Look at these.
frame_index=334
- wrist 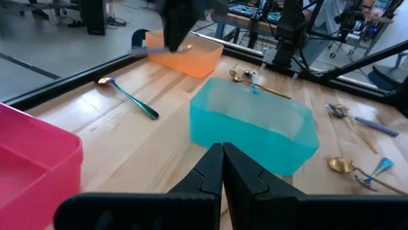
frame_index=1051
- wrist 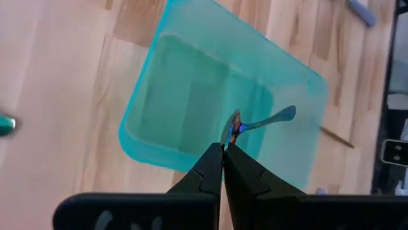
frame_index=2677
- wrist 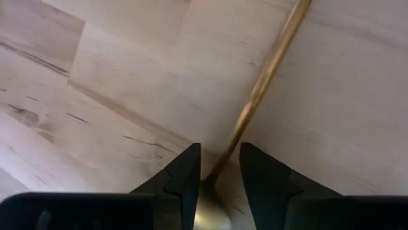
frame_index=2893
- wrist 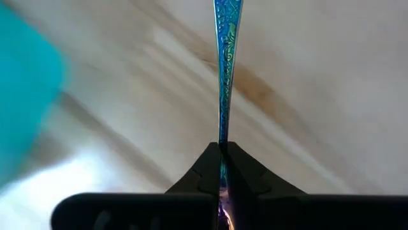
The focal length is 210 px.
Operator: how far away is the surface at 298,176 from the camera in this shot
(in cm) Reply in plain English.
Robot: Roughly 14 cm.
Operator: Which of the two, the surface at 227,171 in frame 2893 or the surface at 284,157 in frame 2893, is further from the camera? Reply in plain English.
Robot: It's the surface at 284,157 in frame 2893.
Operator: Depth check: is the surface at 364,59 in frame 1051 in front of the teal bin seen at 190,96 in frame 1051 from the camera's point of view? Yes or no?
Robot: No
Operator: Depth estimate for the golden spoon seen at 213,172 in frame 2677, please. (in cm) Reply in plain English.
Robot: The golden spoon seen at 213,172 in frame 2677 sits about 11 cm away.
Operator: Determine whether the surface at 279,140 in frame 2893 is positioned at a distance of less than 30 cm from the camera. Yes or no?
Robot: Yes
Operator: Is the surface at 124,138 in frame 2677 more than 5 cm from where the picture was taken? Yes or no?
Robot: Yes
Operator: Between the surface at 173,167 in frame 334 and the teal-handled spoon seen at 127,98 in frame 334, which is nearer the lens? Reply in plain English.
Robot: Going with the surface at 173,167 in frame 334.
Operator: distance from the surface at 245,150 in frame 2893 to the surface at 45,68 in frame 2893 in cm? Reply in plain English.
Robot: Around 17 cm, point to point.
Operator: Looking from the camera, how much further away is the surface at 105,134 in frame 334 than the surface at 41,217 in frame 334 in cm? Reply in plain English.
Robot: The gap is 13 cm.
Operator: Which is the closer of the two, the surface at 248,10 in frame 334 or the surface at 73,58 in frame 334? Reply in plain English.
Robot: The surface at 248,10 in frame 334, I think.
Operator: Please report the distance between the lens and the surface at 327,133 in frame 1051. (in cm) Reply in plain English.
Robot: About 31 cm.
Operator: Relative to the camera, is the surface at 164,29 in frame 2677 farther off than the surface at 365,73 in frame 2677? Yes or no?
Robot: Yes
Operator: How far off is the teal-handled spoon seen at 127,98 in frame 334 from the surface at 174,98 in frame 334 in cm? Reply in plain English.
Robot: Just about 9 cm.
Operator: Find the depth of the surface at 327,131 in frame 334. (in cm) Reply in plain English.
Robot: 43 cm.
